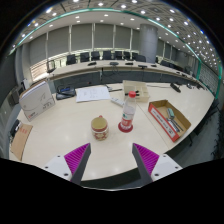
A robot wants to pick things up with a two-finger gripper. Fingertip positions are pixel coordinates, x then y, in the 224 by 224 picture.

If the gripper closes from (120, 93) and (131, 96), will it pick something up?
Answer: No

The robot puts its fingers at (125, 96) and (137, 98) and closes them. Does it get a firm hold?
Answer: Yes

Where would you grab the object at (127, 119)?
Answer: [[122, 97], [139, 100]]

